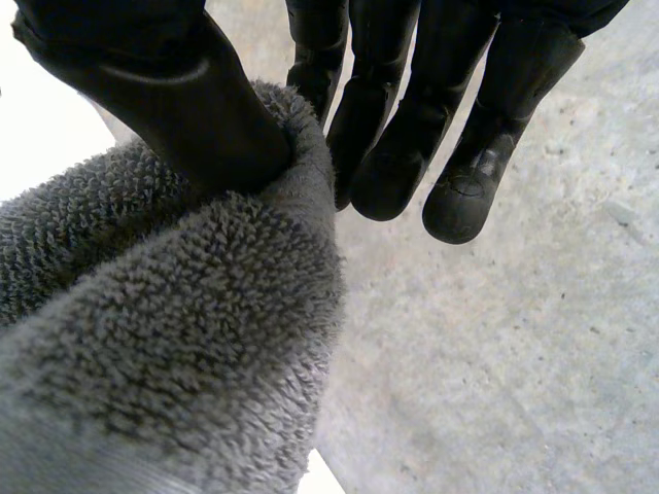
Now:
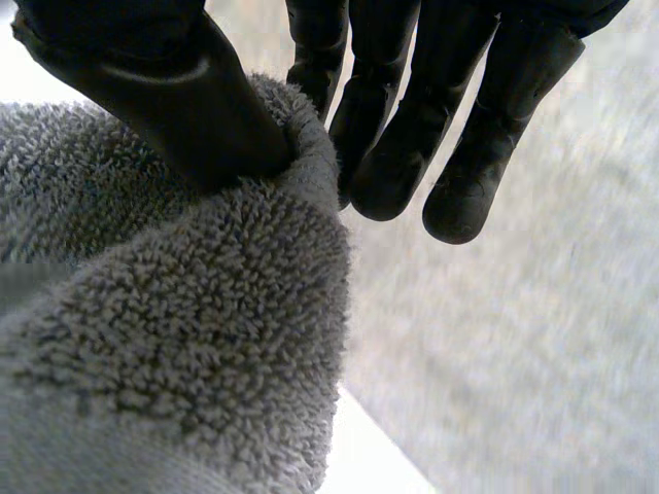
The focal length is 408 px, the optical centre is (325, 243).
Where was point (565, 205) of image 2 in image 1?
[560, 246]
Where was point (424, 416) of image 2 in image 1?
[381, 458]
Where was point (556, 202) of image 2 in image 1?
[551, 241]
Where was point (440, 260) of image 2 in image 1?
[419, 289]
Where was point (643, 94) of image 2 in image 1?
[655, 137]
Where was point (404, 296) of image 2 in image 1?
[375, 323]
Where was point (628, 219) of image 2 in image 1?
[626, 270]
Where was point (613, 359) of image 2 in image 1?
[594, 422]
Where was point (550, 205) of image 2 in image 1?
[544, 244]
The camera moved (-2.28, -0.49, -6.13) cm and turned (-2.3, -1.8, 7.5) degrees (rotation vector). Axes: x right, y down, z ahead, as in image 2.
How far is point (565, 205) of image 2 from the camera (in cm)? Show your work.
Match in image 1: (560, 246)
Lens distortion: small
With the camera's turn undone = (560, 246) rotated by (2.3, 1.8, -7.5) degrees = (575, 197)
Shift in x = 575 − 565 = 10 px
Pixels from centre = 575 − 325 = 250 px
Depth = (focal length × move right − pixels from centre × move ahead) ÷ shift = (408 × (-2.28) − 250 × (-6.13)) ÷ 10 = (-930.24 − (-1532.5)) ÷ 10 = 602.26 ÷ 10 = 60.2 cm
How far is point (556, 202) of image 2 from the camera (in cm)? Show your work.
Match in image 1: (551, 241)
Lens distortion: small
With the camera's turn undone = (551, 241) rotated by (2.3, 1.8, -7.5) degrees = (565, 194)
Shift in x = 565 − 556 = 9 px, too small to triangulate
Depth ≈ 61.0 cm
